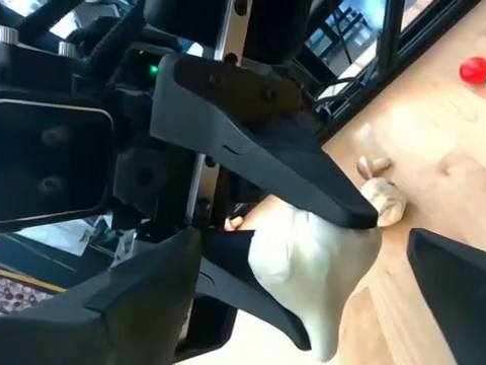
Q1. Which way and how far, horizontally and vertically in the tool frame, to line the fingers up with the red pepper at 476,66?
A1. It's 18.6 centimetres to the right and 5.7 centimetres up.

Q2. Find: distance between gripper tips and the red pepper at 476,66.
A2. About 32.1 centimetres from the red pepper at 476,66.

